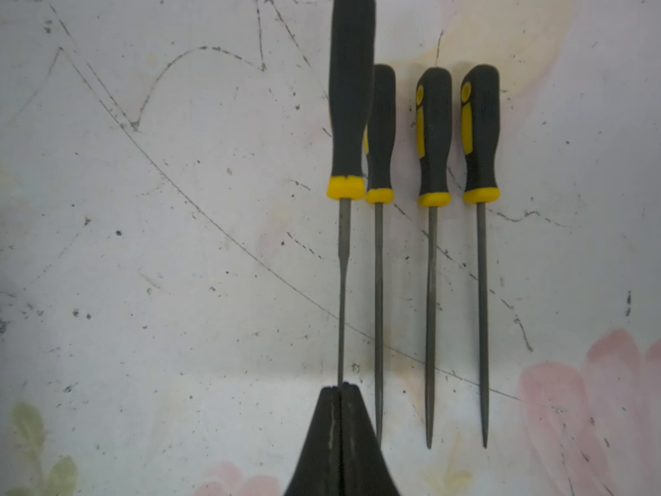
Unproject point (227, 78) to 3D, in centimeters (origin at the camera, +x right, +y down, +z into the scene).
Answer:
(-5.4, -8.4, 14.7)

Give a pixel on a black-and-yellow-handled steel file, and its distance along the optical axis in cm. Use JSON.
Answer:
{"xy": [349, 128], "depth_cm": 8.2}

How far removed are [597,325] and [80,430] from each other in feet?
0.883

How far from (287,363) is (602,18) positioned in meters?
0.247

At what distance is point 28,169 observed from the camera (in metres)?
0.144

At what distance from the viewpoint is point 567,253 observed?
0.146 meters

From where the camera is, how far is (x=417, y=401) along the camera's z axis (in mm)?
143

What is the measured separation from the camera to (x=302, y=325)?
0.143 m

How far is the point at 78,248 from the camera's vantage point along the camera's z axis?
144mm

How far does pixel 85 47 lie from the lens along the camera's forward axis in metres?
0.146

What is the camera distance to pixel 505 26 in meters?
0.149

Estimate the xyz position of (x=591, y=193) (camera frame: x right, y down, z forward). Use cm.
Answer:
(14.2, -2.8, 14.7)

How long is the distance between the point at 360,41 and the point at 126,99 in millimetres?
133

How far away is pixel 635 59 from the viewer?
0.149 meters

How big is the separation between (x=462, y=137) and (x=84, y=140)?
19.6 centimetres
